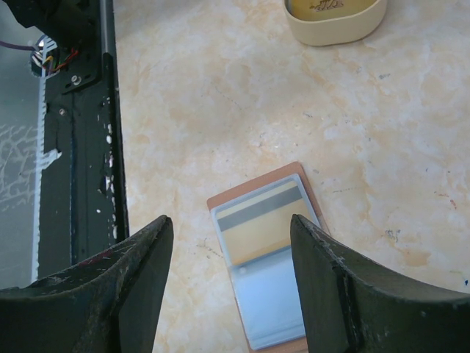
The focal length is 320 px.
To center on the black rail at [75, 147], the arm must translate left.
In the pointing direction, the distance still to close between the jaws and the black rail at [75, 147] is 22.9 cm.
